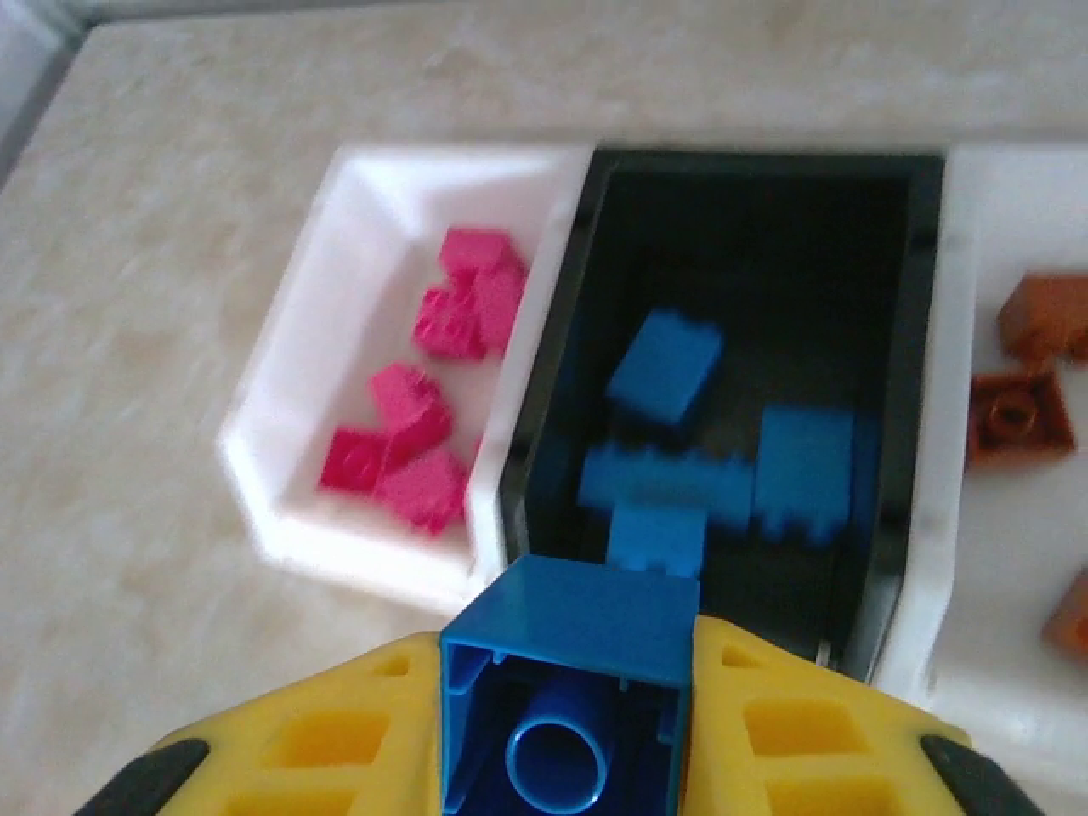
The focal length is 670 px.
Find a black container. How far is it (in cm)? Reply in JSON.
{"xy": [806, 254], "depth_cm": 26.3}
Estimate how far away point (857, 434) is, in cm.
22.8
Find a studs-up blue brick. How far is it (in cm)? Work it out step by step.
Position in the image: (674, 352)
Edge pixels: (638, 414), (691, 323)
Apparent size = √((691 − 638)² + (414 − 323)²) = 105 px
Real size ≈ 4.2 cm
Depth = focal length × real size ÷ apparent size = 670 × 4.2 ÷ 105 = 26.8 cm
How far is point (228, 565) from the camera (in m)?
0.334
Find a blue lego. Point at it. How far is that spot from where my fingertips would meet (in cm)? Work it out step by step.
Where the fingertips would meet: at (548, 667), depth ≈ 9.3 cm
Blue lego: at (806, 442), depth ≈ 23.8 cm
Forward = object depth − fingertip depth = 23.8 − 9.3 = 14.5 cm
Right of the fingertips ≈ 9.3 cm
Down from the fingertips ≈ -2.5 cm
Total distance = √(forward² + right² + down²) = √(14.5² + 9.3² + (-2.5)²) = 17.4 cm
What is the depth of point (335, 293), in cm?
29.9
